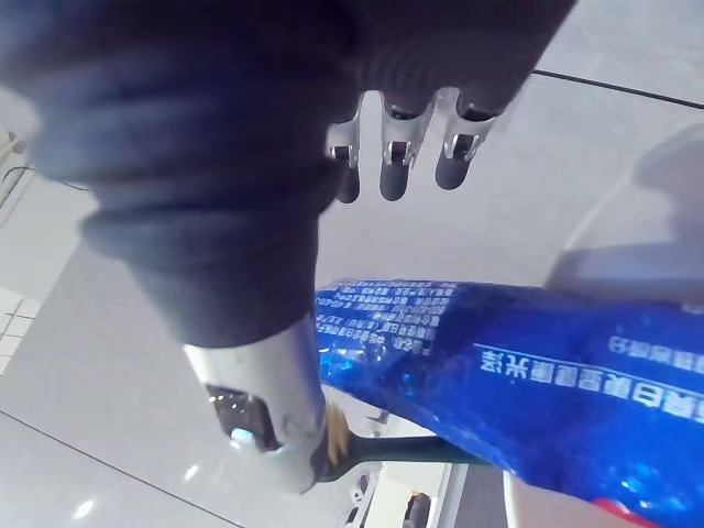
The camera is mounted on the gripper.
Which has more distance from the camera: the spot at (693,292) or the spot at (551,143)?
The spot at (551,143).
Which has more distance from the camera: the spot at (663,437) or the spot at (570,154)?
The spot at (570,154).
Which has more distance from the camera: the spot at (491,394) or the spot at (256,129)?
The spot at (491,394).
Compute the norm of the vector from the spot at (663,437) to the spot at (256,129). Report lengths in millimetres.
107 mm.
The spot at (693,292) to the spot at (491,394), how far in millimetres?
96 mm.
